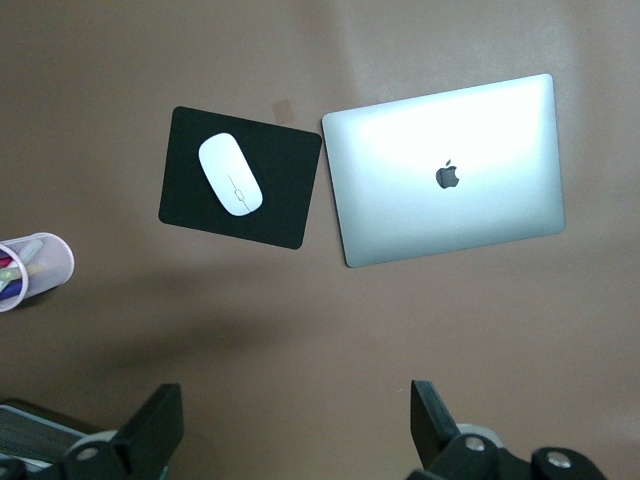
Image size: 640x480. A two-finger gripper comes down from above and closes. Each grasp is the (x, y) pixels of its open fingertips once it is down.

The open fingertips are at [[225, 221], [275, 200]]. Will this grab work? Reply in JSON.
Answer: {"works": false, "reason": "slips"}

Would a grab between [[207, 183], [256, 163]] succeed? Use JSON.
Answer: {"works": true}

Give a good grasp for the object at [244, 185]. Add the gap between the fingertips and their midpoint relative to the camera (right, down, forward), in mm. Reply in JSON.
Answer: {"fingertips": [[208, 187], [257, 163]], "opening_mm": 76, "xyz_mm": [-124, -94, 529]}

